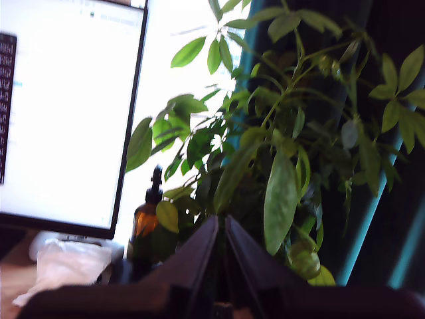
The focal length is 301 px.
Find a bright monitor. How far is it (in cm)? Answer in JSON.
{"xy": [66, 112], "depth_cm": 40.9}
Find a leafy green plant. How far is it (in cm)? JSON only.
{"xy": [279, 153], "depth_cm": 25.2}
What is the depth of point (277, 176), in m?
0.238
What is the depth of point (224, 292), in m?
0.506
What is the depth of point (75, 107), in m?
0.410
